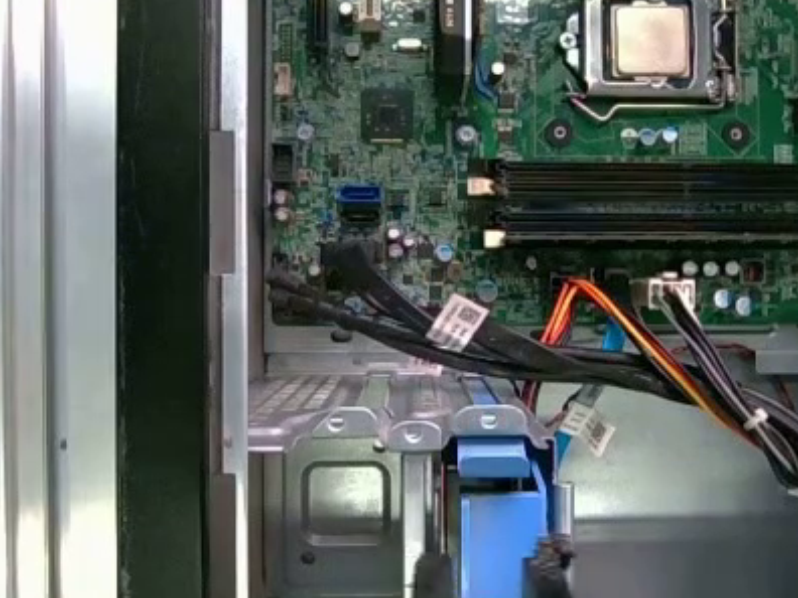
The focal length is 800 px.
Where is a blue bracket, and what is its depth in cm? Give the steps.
Location: (502, 524)
Edges: (461, 522), (547, 521)
Apparent size = sqrt((547 - 461)**2 + (522 - 521)**2) = 86 px
Actual size ~ 2.1 cm
Depth = focal length * actual size / apparent size = 800 * 2.1 / 86 = 19.5 cm
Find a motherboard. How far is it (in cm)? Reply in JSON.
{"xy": [559, 1], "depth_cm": 33.4}
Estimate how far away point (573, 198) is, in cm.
32.4
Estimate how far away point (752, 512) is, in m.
0.354
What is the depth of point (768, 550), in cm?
35.4
